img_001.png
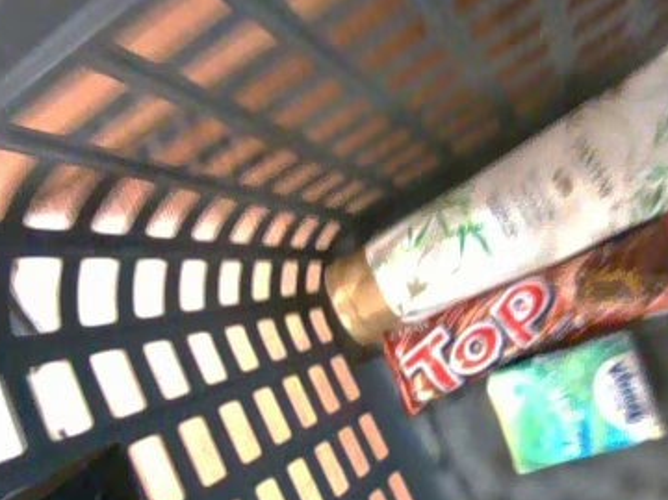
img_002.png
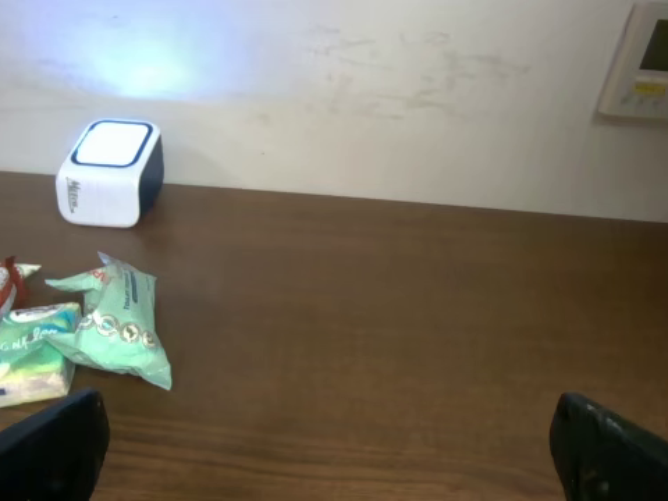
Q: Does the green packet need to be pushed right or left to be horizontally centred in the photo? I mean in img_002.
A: right
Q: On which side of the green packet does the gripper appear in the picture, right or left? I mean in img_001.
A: left
